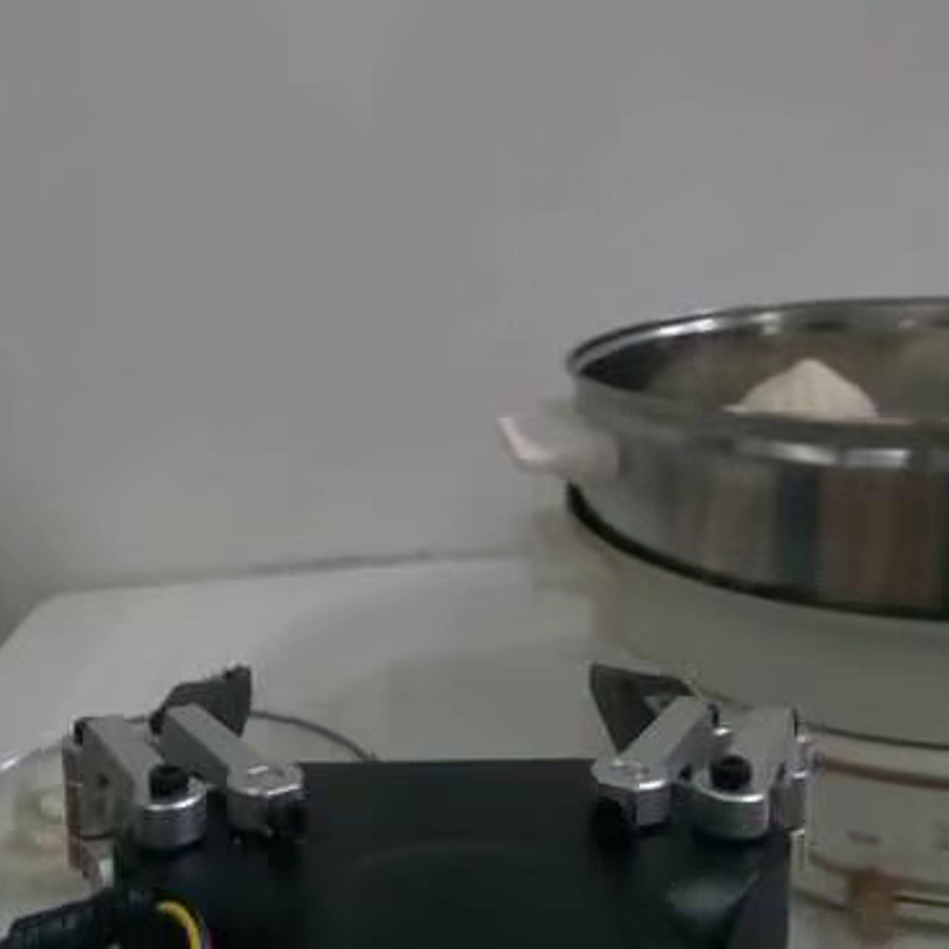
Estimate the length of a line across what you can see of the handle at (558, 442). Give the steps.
Physical size ≈ 5.2 cm
Edges: (506, 442), (615, 442)
Apparent size = 615 - 506 = 109 px
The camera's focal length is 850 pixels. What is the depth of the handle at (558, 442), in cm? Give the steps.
Depth = focal length · physical size / apparent size = 850 · 5.2 / 109 = 40.6 cm
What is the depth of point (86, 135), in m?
0.658
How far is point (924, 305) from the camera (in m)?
0.498
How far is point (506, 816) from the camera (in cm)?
15.9
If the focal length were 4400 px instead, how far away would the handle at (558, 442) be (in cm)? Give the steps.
Depth = focal length · physical size / apparent size = 4400 · 5.2 / 109 = 209.9 cm
